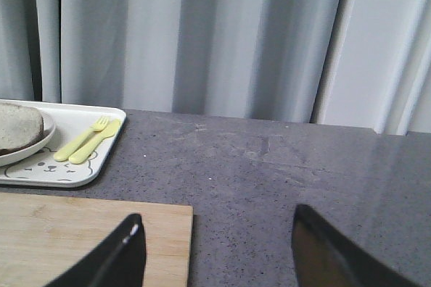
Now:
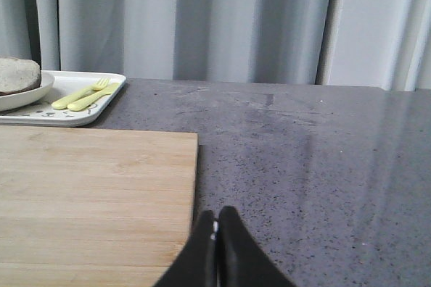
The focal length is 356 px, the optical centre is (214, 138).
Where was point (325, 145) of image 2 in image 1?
hidden
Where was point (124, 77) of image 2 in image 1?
[124, 114]
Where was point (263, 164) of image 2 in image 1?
[252, 245]
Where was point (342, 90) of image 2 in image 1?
[335, 133]
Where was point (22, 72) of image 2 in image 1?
[24, 123]
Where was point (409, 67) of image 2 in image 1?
[402, 113]
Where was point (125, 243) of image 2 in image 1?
out of view
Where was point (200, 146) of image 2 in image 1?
[195, 217]
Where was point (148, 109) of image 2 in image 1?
[146, 158]
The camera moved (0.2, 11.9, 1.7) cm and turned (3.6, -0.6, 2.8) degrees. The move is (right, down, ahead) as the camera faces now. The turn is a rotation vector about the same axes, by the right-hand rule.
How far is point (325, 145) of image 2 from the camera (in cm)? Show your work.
In image 1: hidden, so can't triangulate
Estimated depth: about 44.8 cm
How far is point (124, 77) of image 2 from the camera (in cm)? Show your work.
In image 1: (124, 114)
Lens distortion: small
With the camera's turn undone = (124, 114) rotated by (-3.6, 0.6, -2.8) degrees = (128, 141)
Shift in y = 141 - 77 = 64 px
Pixels from centre = 141 - 138 = 3 px
Depth = (focal length * move down - pixels from centre * move ahead) / shift = (356 * 11.9 - 3 * 1.7) / 64 = (4236.4 - 5.1) / 64 = 4231.3 / 64 = 66.1 cm
